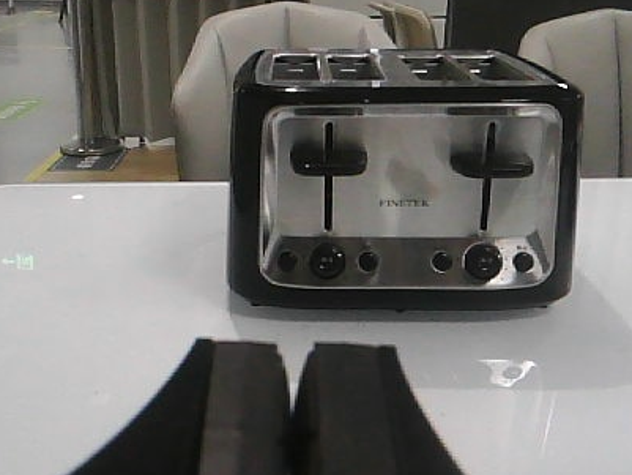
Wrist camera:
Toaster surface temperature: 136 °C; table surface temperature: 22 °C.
distance from camera to the point at (62, 224) (cm)? 78.1
Which is nearer in depth, the point at (328, 411) or the point at (371, 89)? point at (328, 411)
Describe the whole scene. A black and silver toaster with two levers and a row of controls stands on a glossy white table. Light-coloured chairs are behind the table, with a curtain and a metal post further back. Two dark gripper fingers reach in from the bottom of the view.
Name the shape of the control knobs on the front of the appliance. Round
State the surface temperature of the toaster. 136 °C
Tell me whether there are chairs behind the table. Yes, there are.
